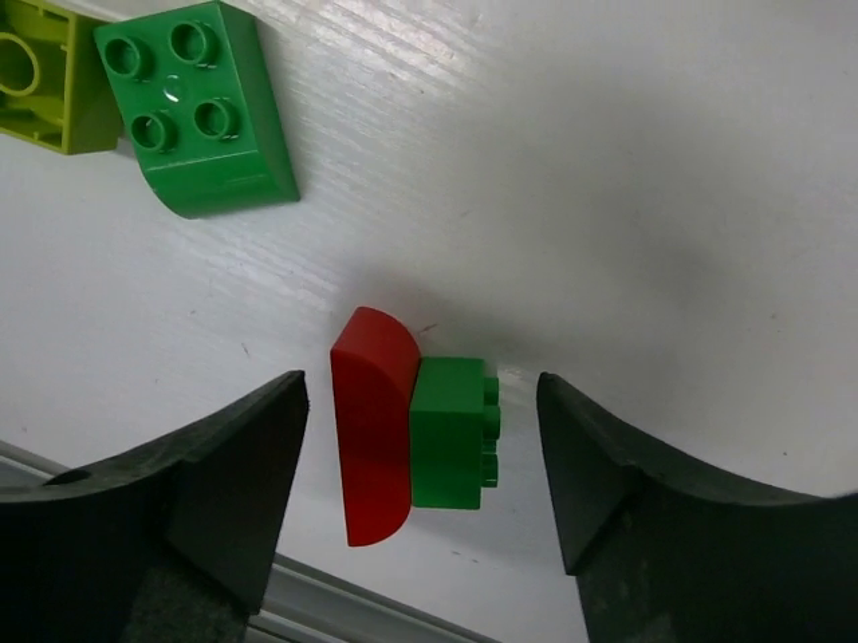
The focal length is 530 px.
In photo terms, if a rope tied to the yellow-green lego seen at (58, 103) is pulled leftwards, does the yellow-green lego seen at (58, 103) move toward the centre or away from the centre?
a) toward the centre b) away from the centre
b
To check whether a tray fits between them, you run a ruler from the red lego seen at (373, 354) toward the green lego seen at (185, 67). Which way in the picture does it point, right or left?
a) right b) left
b
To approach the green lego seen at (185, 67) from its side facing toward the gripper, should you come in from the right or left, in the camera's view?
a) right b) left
a
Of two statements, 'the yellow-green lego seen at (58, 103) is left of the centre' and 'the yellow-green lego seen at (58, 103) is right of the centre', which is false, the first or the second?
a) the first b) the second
b
